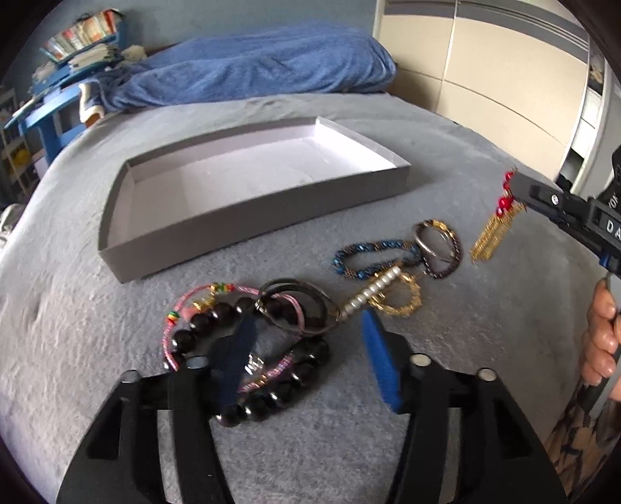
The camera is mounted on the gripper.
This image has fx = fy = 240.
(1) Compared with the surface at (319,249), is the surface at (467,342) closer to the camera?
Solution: Yes.
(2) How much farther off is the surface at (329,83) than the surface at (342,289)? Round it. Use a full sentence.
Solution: How much farther the surface at (329,83) is than the surface at (342,289) from the camera: 25in.
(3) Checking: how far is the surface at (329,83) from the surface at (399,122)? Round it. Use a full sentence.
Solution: The segment joining the surface at (329,83) and the surface at (399,122) has a length of 18in.
